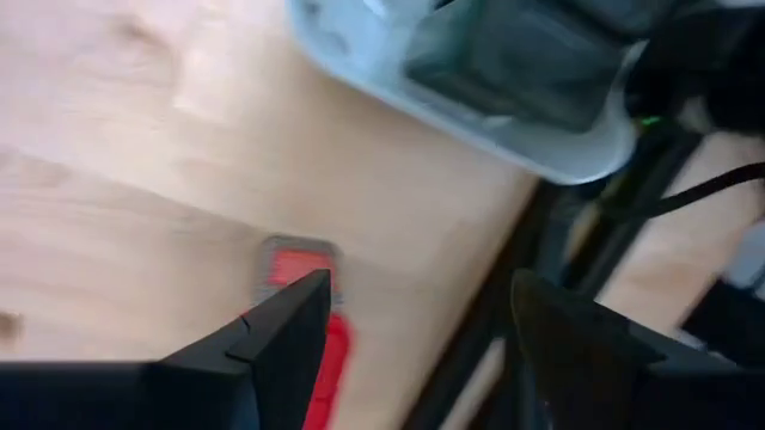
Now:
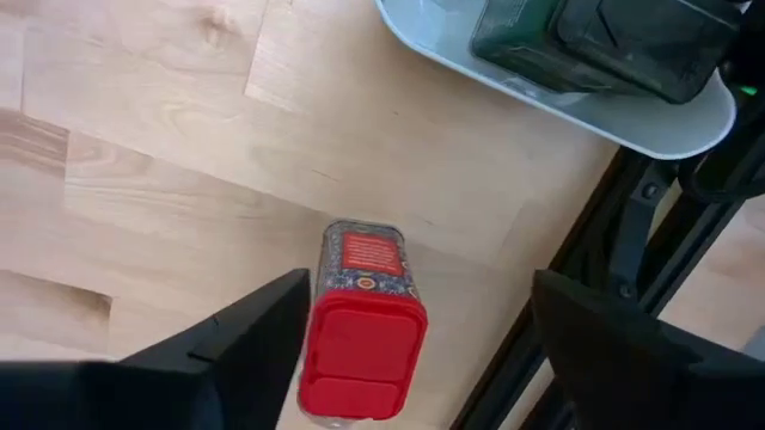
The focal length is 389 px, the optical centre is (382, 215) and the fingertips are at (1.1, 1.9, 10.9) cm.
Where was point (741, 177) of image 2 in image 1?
[646, 198]
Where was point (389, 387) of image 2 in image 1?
[319, 404]
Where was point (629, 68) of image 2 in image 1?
[535, 100]
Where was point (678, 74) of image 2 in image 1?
[576, 106]
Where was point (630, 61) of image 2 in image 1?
[536, 94]
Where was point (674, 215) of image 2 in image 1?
[592, 234]
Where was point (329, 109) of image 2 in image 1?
[261, 124]
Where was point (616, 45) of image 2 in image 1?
[521, 80]
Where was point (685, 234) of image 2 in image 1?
[600, 250]
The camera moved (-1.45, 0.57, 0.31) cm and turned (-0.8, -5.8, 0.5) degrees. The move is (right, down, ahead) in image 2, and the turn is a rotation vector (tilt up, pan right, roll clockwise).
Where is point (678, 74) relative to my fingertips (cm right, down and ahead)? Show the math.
In image 1: (576, 106)
Lens distortion: small
Corrected for the turn = (576, 106) rotated by (0.8, 5.8, -0.5) degrees = (628, 92)
Disparity in x = 628 - 678 = -50 px
Pixels from centre = 628 - 382 = 246 px
Depth = (focal length × move right - pixels from centre × move ahead) / disparity = (389 × (-1.45) - 246 × 0.31) / (-50) = (-564.05 - 76.26) / (-50) = -640.31 / (-50) = 12.8 cm
Right of the camera ≈ 9.9 cm
Down from the camera ≈ -4.7 cm
Offset = (right, down, depth) - fingertips = (9.9, -4.7, 12.8) - (1.1, 1.9, 10.9) = (8.8, -6.6, 1.9) cm
Between the fingers? no
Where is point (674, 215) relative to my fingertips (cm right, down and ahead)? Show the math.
In image 1: (592, 234)
Lens distortion: small
Corrected for the turn = (592, 234) rotated by (0.8, 5.8, -0.5) degrees = (646, 227)
Disparity in x = 646 - 674 = -28 px
Pixels from centre = 646 - 382 = 264 px
Depth = (focal length × move right - pixels from centre × move ahead) / disparity = (389 × (-1.45) - 264 × 0.31) / (-28) = (-564.05 - 81.84) / (-28) = -645.89 / (-28) = 23.1 cm
Right of the camera ≈ 17.6 cm
Down from the camera ≈ 0.0 cm
Offset = (right, down, depth) - fingertips = (17.6, 0.0, 23.1) - (1.1, 1.9, 10.9) = (16.5, -1.9, 12.2) cm
Between the fingers? no
